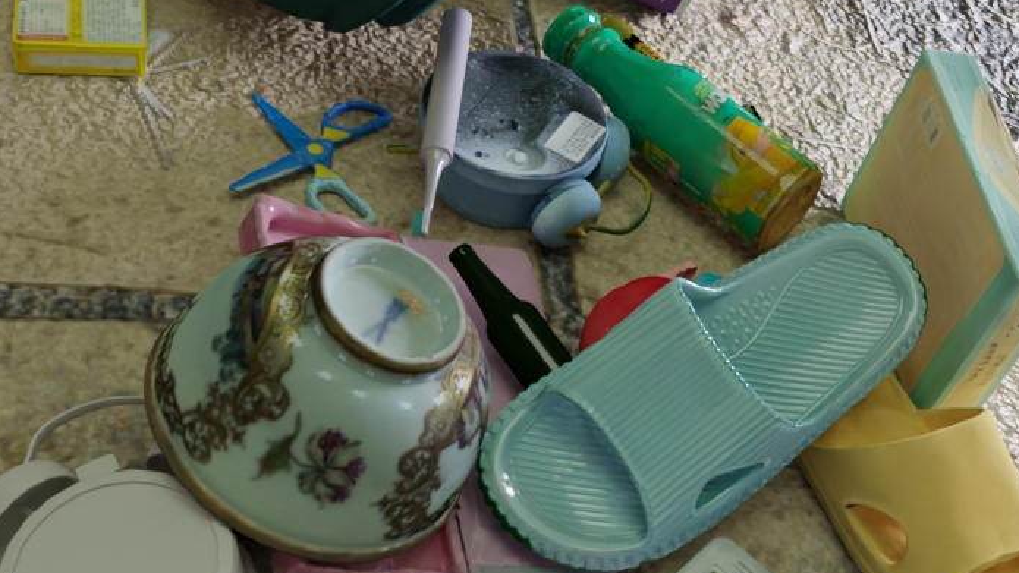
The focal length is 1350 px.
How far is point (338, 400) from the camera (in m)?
0.570
